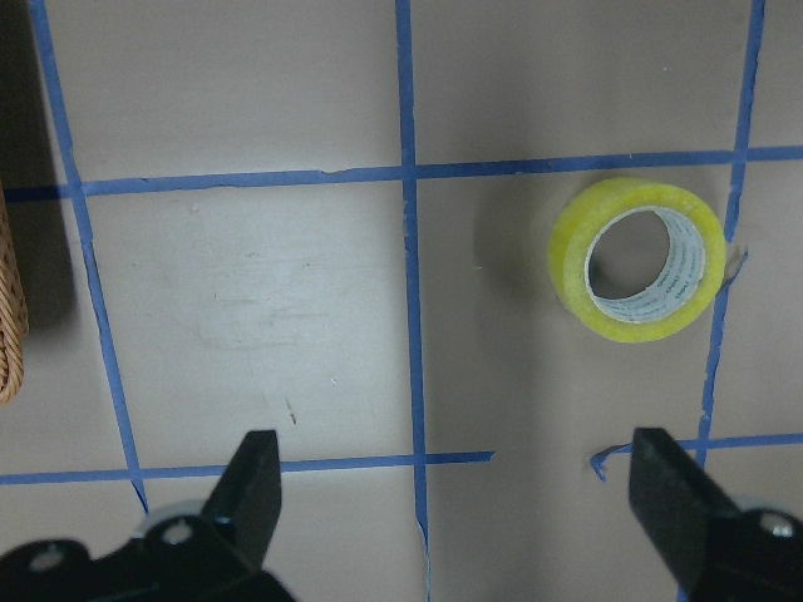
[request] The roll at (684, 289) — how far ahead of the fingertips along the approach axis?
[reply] 26.5 cm
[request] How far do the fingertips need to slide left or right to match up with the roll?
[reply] Right: 17.6 cm
